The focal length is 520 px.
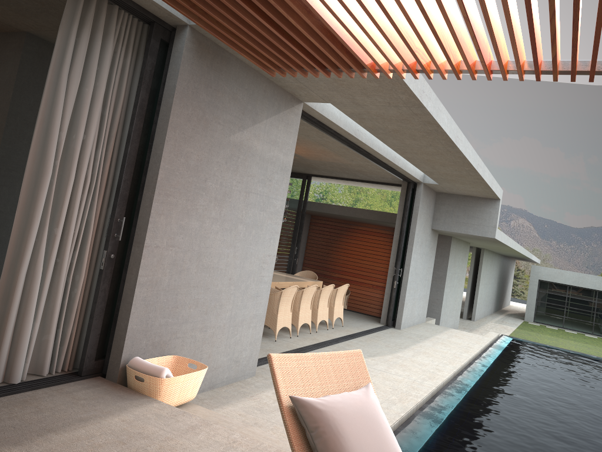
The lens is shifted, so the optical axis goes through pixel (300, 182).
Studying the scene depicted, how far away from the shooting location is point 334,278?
16991mm

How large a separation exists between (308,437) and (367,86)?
3672 millimetres

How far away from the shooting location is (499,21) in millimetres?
3222

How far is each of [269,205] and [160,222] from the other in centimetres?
173

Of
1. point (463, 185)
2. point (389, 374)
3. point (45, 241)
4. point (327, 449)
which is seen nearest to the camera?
point (327, 449)

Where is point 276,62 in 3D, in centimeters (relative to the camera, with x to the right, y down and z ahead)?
(-21, -100, 435)

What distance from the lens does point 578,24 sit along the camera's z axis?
2810 millimetres

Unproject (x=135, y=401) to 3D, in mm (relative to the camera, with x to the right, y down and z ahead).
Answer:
(-1208, 1599, 3792)

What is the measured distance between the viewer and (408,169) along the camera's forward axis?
10.5 meters

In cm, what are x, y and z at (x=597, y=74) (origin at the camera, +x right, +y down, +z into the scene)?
(201, -73, 353)

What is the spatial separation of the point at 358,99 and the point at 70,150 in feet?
10.1

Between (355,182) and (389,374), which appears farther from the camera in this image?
(355,182)

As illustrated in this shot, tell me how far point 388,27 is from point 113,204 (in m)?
2.53

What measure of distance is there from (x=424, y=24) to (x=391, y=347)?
704 centimetres

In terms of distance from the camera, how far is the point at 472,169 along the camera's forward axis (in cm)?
885

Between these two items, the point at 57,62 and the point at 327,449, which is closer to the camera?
the point at 327,449

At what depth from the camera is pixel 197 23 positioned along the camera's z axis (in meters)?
3.78

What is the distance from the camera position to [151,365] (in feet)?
13.3

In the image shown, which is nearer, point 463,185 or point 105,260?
point 105,260

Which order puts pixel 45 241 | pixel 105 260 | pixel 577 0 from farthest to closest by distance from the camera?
1. pixel 105 260
2. pixel 45 241
3. pixel 577 0

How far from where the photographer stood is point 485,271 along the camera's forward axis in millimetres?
22317

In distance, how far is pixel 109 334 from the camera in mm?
4272

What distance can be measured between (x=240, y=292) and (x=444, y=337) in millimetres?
7274
